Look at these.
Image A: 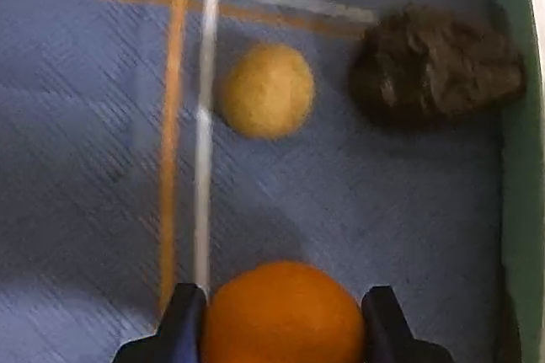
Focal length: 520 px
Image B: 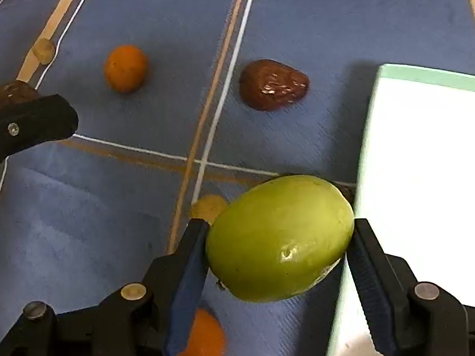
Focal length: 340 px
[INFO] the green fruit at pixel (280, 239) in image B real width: 5 cm
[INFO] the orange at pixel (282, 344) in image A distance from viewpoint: 10 cm
